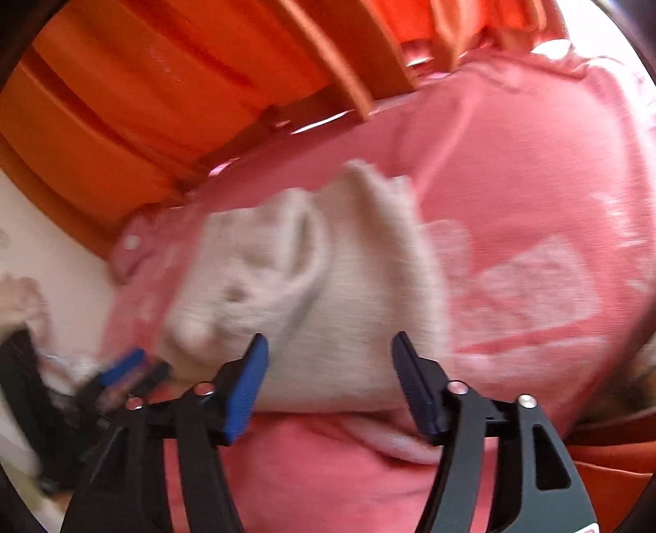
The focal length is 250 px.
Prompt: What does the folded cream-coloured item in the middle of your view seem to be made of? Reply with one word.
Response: Fabric

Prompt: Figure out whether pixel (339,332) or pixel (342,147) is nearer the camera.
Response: pixel (339,332)

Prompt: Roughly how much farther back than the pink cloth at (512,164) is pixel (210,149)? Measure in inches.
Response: 13.1

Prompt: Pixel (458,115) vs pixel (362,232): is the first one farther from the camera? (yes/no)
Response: yes

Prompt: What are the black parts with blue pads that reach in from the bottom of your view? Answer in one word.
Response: Gripper

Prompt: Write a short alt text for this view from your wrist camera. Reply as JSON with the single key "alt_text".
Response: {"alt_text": "A robot gripper's black and blue fingers in front of a folded cream cloth lying on pink fabric, with orange fabric behind."}

